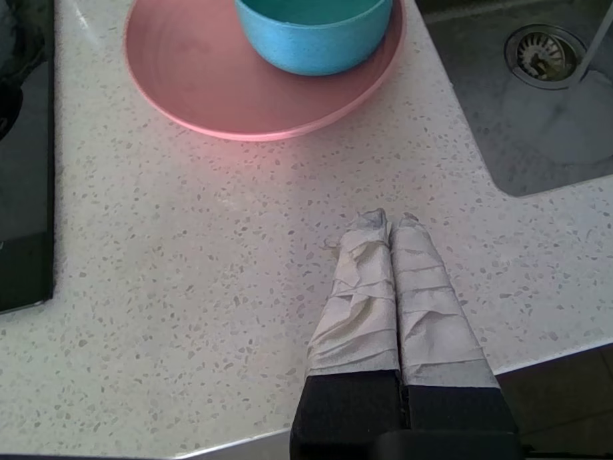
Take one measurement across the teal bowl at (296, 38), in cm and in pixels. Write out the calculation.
Actual size ≈ 9.2 cm
Opposite edges: (247, 38), (382, 38)
Size in pixels = 382 - 247 = 135 px
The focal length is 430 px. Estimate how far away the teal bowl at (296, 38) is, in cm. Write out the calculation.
Depth = focal length · actual size / size in pixels = 430 · 9.2 / 135 = 29.3 cm
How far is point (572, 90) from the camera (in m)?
0.31
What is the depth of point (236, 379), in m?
0.25
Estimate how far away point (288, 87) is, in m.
0.32
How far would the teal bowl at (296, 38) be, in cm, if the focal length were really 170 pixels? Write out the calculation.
Depth = focal length · actual size / size in pixels = 170 · 9.2 / 135 = 11.6 cm
